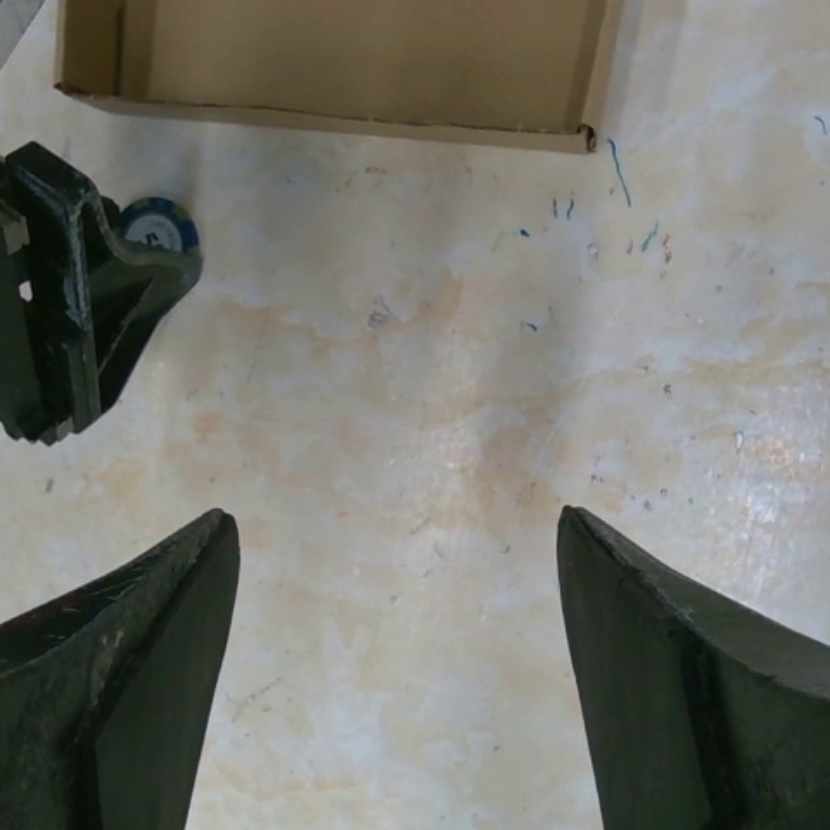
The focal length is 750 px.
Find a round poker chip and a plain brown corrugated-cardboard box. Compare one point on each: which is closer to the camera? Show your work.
Round poker chip: at (154, 223), depth ≈ 30.4 cm
Plain brown corrugated-cardboard box: at (450, 70), depth ≈ 27.2 cm
Depths: 27.2 < 30.4
Answer: plain brown corrugated-cardboard box
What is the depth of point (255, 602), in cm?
31.5
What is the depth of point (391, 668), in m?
0.304
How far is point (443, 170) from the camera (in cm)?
27.8
